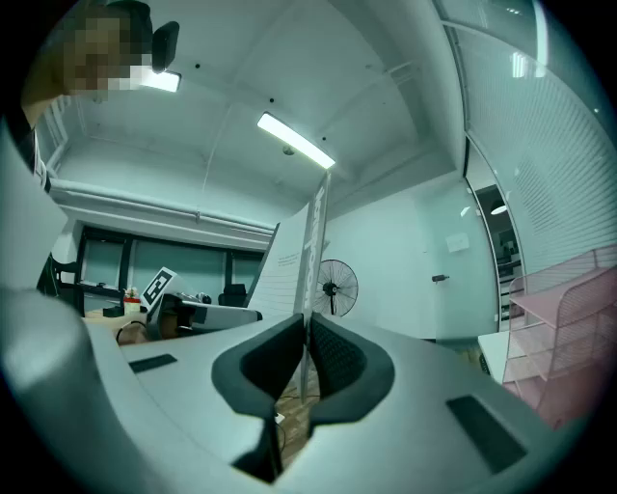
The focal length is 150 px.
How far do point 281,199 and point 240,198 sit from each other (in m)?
0.833

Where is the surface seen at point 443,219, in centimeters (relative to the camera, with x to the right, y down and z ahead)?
(180.4, -32.2, 154.4)

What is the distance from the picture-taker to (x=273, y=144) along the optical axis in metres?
2.005

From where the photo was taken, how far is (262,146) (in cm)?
200.3

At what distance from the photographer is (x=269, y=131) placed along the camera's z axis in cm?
134.2

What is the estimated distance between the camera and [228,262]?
2.242 m

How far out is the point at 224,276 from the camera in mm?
2186

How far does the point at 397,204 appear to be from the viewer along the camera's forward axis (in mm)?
2085

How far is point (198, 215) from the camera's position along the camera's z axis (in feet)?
4.926

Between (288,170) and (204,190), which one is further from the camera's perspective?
(288,170)

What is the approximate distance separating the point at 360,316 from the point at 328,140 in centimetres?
296.7

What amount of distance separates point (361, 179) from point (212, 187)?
2719 mm

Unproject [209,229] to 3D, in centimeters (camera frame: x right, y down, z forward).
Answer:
(-145.9, -20.6, 185.7)

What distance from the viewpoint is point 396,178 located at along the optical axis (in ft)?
7.020

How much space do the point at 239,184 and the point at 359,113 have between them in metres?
2.225

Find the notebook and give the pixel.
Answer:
[314,255]

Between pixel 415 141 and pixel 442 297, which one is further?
pixel 415 141

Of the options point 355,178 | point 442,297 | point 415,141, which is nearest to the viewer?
point 442,297
